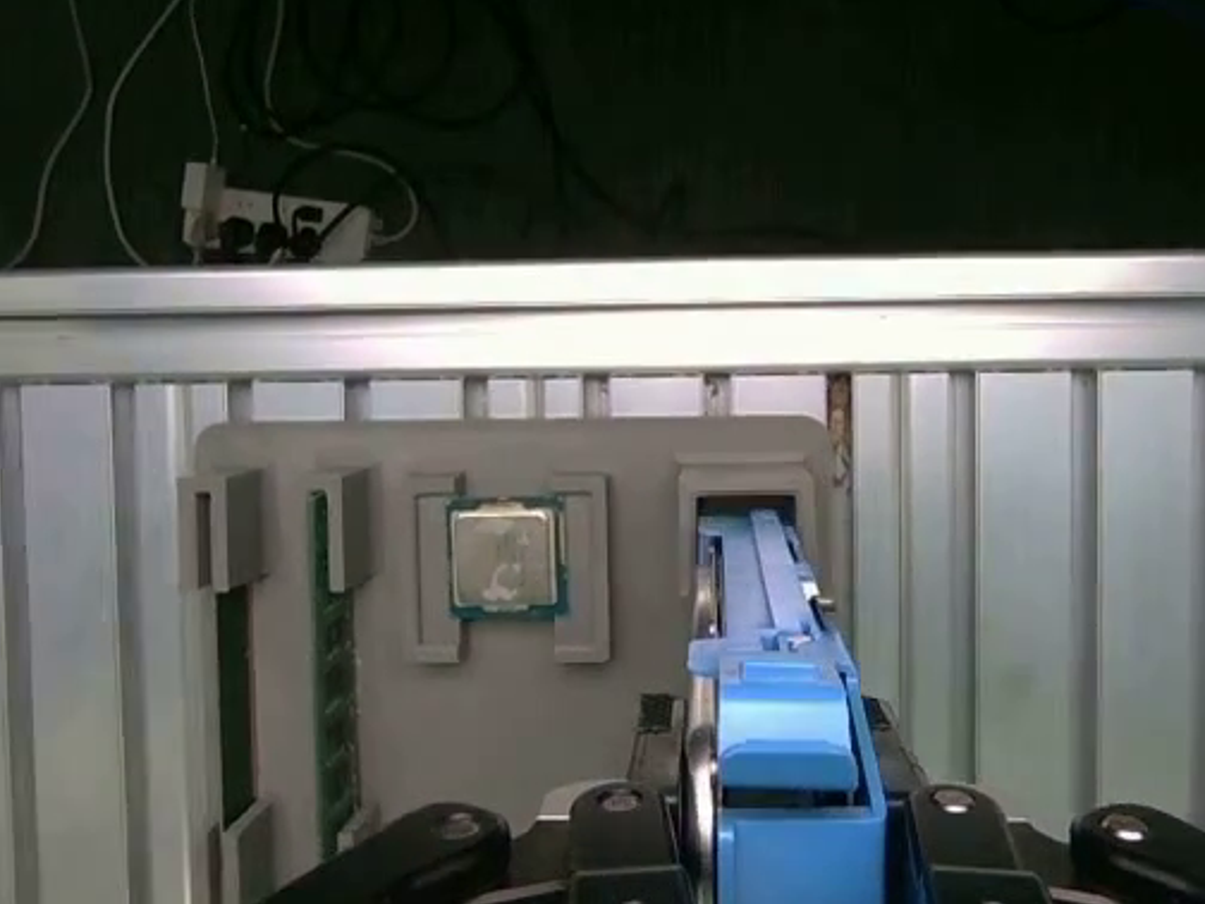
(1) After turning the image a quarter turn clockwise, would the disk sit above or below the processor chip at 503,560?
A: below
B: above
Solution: A
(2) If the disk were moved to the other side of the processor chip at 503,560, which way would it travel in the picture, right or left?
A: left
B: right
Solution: A
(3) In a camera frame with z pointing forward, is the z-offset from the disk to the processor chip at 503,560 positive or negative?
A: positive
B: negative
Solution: A
